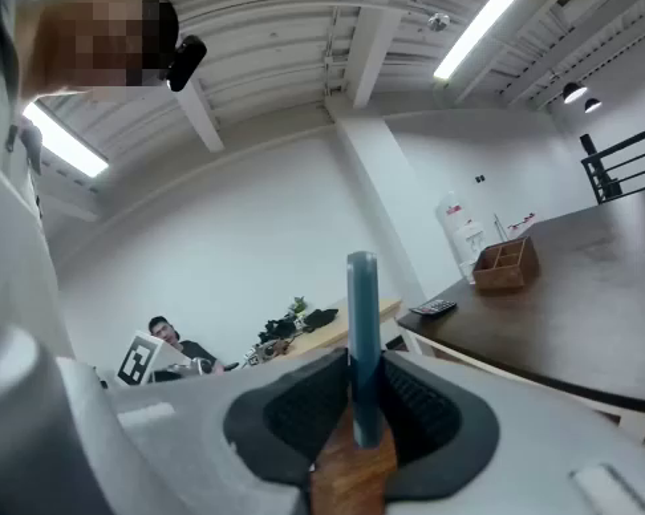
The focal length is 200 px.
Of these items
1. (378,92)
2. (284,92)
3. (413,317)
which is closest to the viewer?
(413,317)

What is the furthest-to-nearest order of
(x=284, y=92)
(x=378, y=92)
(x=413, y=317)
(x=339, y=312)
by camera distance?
(x=378, y=92)
(x=284, y=92)
(x=339, y=312)
(x=413, y=317)

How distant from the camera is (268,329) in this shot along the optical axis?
1324mm

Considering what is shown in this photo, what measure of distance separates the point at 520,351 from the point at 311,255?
1758 millimetres

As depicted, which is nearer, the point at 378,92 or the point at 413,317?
the point at 413,317

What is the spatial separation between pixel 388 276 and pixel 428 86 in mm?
2765

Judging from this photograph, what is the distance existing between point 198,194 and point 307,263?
4.323ft

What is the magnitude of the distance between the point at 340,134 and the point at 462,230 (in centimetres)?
169.3

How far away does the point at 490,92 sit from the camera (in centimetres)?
223.0

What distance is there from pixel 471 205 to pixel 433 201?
0.619 m

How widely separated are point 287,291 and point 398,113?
2.455 m

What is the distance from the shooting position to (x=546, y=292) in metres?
0.318

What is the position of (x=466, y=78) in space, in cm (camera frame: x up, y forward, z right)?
(254.3, 177.1, 188.4)

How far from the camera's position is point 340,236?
1962 millimetres

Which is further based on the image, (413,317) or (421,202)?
(421,202)

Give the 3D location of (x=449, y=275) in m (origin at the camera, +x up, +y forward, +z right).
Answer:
(-0.188, 1.771, 1.272)

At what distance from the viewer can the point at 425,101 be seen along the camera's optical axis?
2123mm

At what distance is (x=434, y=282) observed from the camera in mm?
1756

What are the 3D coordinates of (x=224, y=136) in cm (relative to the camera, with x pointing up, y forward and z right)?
(124.2, 186.6, -105.5)

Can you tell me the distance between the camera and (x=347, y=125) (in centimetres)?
184.7

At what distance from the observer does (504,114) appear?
2.289 m

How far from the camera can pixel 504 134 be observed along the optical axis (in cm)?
224.3
